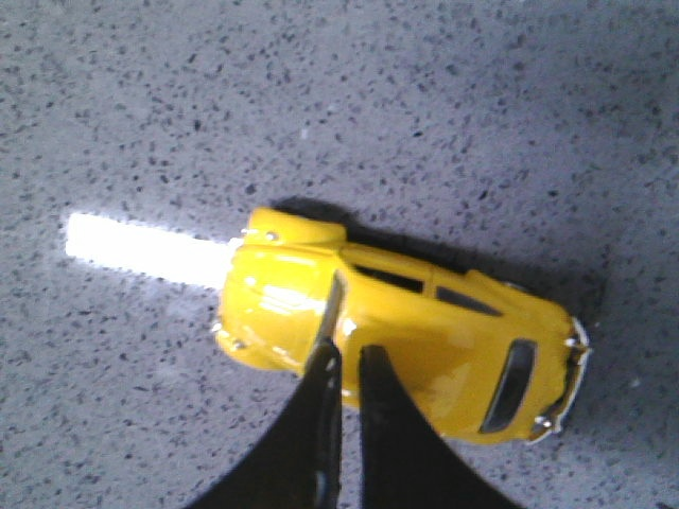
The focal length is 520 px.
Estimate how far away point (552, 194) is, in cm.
16.0
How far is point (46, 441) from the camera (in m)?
0.190
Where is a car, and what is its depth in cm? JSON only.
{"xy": [489, 355], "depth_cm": 13.1}
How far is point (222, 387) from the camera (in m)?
0.179
